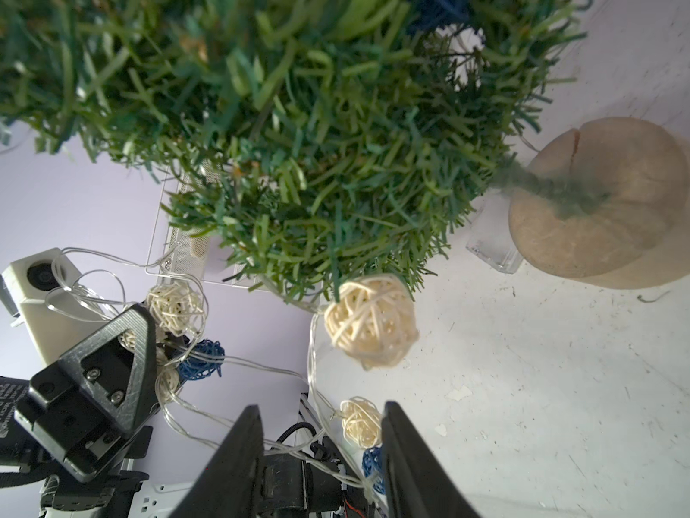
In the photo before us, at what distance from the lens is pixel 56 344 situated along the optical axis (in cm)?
19.6

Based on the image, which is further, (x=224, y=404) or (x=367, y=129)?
(x=224, y=404)

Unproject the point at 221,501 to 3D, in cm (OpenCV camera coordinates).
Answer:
(-2.6, 4.8, 6.0)

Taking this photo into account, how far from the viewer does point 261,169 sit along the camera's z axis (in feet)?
0.264

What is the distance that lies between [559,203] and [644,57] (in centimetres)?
12.0

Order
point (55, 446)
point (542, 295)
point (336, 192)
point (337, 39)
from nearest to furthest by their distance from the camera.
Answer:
point (337, 39) → point (336, 192) → point (55, 446) → point (542, 295)

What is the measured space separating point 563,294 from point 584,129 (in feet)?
0.375

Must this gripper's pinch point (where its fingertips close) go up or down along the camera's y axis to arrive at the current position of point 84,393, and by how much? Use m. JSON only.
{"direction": "down", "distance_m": 0.037}

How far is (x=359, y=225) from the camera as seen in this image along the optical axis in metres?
0.097

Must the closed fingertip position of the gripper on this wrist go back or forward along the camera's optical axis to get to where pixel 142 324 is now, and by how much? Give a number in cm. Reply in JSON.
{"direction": "forward", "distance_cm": 7.4}

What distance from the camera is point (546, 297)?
0.257 meters

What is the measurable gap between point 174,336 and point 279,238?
0.498 ft

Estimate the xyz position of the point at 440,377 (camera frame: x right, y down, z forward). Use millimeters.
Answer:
(108, 127, 350)

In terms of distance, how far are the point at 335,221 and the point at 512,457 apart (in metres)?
0.276

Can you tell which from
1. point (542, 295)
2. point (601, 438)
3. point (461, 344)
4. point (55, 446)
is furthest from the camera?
point (461, 344)

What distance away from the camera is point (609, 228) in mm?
179

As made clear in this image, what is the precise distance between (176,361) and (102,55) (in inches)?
6.84

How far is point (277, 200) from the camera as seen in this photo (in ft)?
0.284

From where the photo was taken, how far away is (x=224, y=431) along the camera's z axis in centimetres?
71.3

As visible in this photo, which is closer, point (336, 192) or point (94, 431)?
point (336, 192)

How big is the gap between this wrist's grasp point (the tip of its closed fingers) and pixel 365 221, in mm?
62

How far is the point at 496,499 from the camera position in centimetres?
26.8

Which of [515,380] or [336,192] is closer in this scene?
[336,192]

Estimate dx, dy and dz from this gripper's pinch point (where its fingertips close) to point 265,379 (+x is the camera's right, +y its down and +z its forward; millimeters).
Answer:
(-207, 249, 667)

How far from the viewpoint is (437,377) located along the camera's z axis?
354 millimetres

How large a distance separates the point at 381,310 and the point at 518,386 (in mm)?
235

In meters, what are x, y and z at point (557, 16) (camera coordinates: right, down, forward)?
(0.068, -0.073, 0.099)
